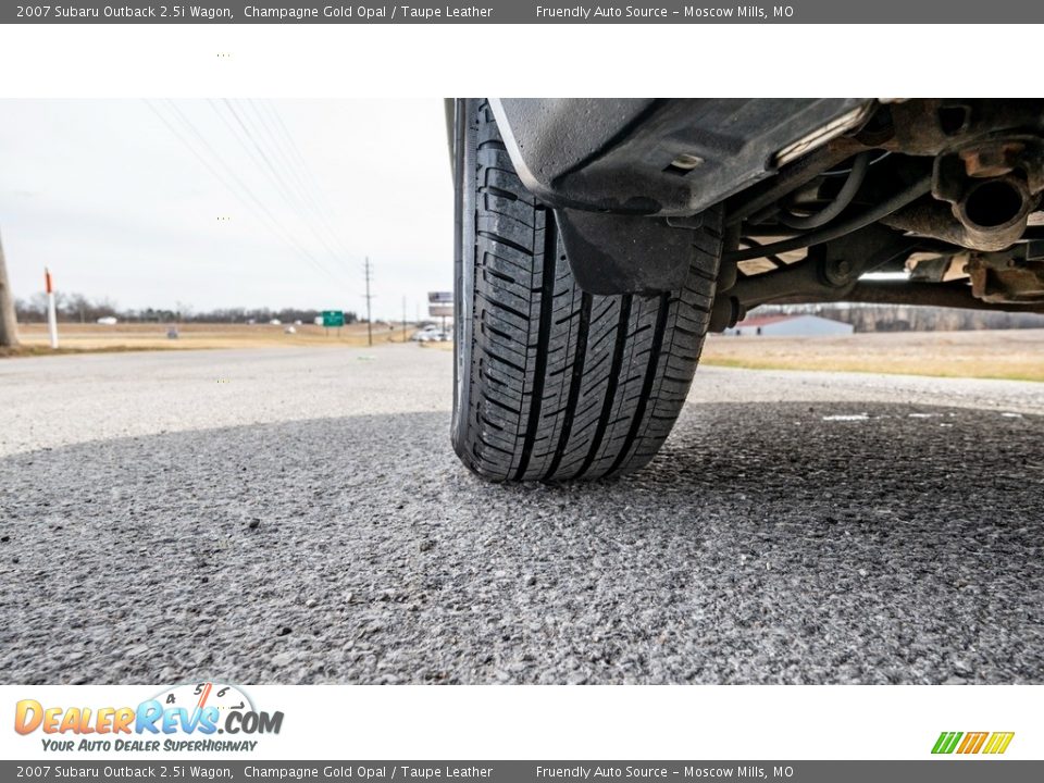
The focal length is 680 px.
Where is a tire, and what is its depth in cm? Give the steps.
Pixel: (557, 335)
Edge pixels: (459, 103), (622, 472)
Apparent span = sqrt((622 - 459)^2 + (472 - 103)^2) = 403 px
Physical span: about 38.0 cm
Depth = focal length * physical span / apparent span = 680 * 38.0 / 403 = 64.1 cm
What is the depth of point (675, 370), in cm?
67.1
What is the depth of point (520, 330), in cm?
61.9
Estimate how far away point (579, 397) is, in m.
0.660
